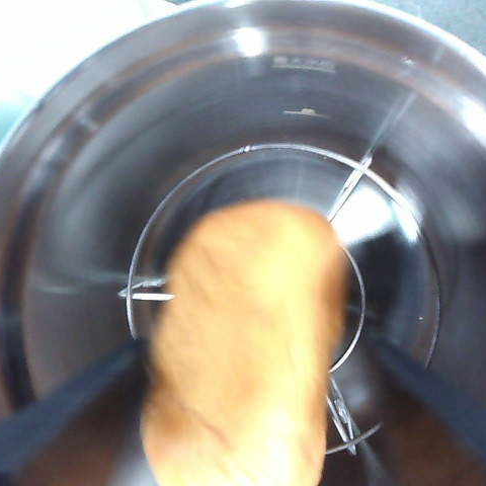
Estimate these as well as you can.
Operator: What depth would a depth sensor at the camera report for the orange-brown potato @ (246, 335) in cm? Reply in plain English.
Robot: 10.6 centimetres from the camera.
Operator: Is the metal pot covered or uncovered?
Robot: Uncovered.
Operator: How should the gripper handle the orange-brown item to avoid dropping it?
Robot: Grip it firmly but gently.
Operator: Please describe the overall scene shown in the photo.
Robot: The view looks down into a shiny metal pot with a round wire rack inside it. A blurred, orange-brown item resembling a potato is in the foreground, between the dark fingers of a gripper. A pale surface is visible beyond the rim of the pot.
Operator: Move the jaws to point at the orange-brown potato @ (246, 335): how far each way in cm? Reply in plain English.
Robot: 0.3 centimetres left and 1.3 centimetres up, then it's aligned.
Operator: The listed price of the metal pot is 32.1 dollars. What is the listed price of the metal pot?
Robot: The listed price of the metal pot is 32.1 dollars.
